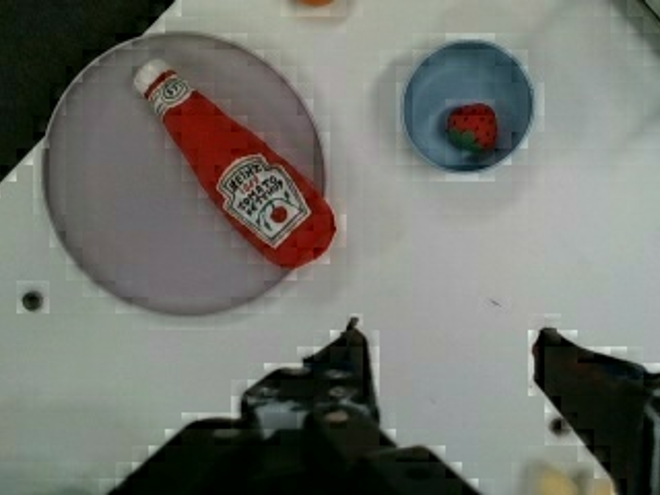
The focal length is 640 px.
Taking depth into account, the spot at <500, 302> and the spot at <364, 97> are 22cm apart.
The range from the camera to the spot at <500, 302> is 56cm.
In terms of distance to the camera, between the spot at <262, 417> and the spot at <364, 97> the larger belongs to the spot at <364, 97>.
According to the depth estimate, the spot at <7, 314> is 54cm from the camera.
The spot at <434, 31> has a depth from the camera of 56cm.
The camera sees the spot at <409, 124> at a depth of 55cm.
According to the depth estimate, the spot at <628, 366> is 15cm from the camera.
